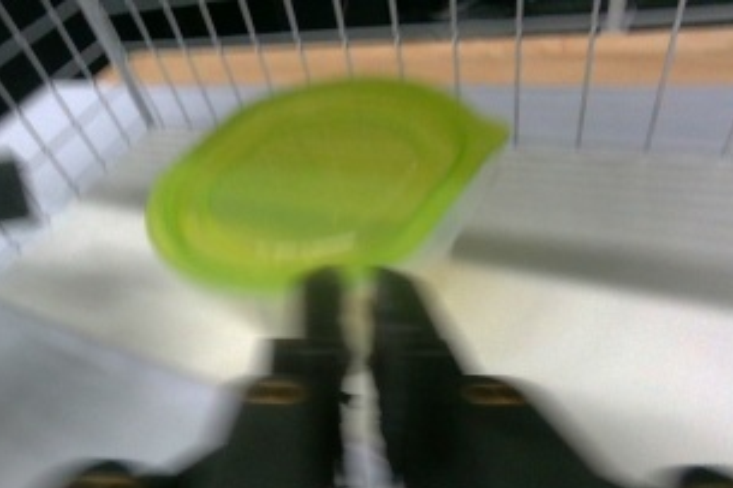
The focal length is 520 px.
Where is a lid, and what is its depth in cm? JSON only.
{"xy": [316, 181], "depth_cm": 16.6}
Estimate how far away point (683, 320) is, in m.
0.16
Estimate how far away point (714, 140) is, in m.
0.21
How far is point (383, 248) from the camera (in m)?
0.12
